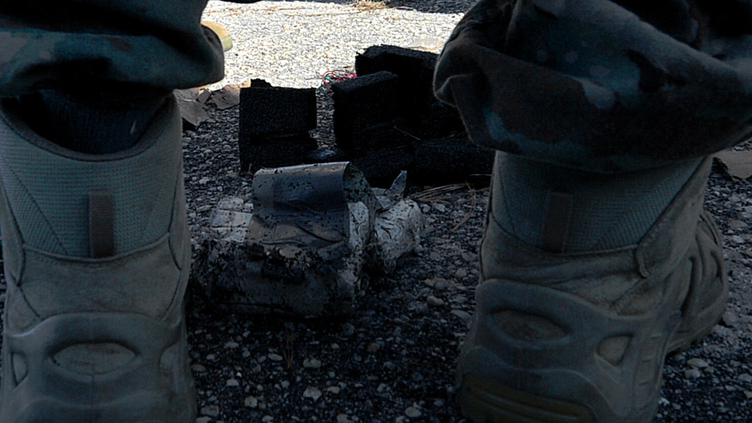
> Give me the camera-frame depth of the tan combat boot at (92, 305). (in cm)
49
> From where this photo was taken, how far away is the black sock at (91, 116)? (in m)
0.50
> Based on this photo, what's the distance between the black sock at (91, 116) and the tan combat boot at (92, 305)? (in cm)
8
